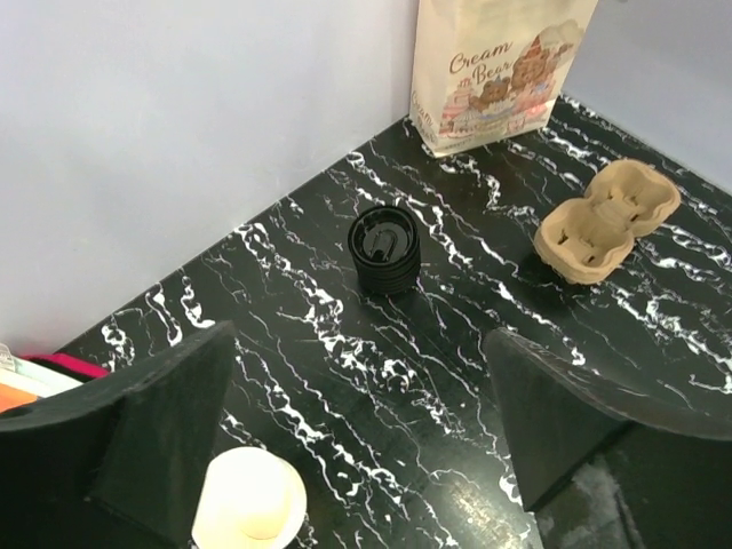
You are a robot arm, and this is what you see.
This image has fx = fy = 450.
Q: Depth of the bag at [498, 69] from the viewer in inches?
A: 23.8 inches
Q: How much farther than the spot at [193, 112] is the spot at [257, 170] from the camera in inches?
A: 5.2 inches
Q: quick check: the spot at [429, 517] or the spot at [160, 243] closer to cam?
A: the spot at [429, 517]
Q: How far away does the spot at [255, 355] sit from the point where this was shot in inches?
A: 23.2 inches
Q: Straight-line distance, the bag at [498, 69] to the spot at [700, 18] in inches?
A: 11.9 inches
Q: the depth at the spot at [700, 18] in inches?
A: 24.5 inches
